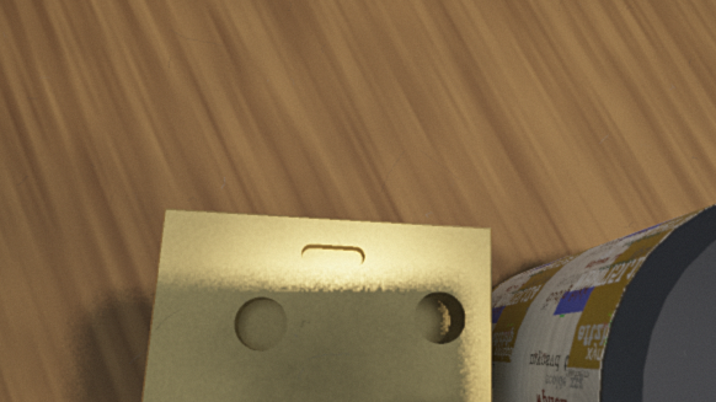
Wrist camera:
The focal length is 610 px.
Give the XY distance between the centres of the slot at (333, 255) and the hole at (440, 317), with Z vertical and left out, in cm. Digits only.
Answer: 2.7
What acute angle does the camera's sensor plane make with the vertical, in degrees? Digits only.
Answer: 76
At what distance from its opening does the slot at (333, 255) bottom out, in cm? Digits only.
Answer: 0.7
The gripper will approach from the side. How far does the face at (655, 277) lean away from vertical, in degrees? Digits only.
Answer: 45
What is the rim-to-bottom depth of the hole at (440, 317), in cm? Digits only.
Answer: 1.5
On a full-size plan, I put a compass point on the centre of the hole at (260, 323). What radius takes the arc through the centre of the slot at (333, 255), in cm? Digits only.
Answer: 2.2
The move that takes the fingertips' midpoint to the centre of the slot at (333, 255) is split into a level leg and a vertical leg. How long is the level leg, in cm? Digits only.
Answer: 4.5
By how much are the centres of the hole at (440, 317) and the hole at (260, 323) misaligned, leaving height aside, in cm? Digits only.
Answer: 3.9
